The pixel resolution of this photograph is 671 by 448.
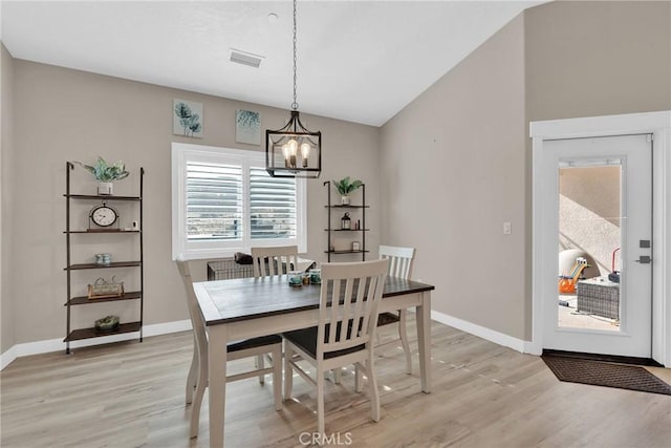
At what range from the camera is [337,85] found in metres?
3.91

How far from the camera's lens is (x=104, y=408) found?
221 cm

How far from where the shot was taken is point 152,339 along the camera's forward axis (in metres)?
3.45

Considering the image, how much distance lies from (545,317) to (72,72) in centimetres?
539

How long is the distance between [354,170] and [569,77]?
2800 mm

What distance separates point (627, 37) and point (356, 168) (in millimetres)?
3229

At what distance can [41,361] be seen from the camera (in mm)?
2928

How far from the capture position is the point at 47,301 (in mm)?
3125

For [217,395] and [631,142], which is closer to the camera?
[217,395]

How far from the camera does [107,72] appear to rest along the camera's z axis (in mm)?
3299

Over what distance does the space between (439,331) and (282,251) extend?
85.1 inches

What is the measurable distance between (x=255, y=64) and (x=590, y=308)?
4.21 metres

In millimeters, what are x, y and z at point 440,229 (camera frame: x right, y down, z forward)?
(1375, 68, 4090)

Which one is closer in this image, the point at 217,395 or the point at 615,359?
the point at 217,395

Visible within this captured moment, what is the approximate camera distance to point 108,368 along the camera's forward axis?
9.16 ft

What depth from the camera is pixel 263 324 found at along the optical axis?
1.81m

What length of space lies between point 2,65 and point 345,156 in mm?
3724

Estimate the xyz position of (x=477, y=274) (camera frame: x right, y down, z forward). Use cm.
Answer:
(163, 58, 360)

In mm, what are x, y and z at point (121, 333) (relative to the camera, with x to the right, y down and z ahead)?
(-2208, 1123, 3229)

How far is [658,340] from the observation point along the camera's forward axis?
284 centimetres

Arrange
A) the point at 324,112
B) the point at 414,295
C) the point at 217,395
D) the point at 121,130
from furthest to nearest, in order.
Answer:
the point at 324,112 → the point at 121,130 → the point at 414,295 → the point at 217,395

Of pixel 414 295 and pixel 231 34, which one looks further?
pixel 231 34

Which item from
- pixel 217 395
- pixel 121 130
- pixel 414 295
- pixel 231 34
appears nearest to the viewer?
pixel 217 395
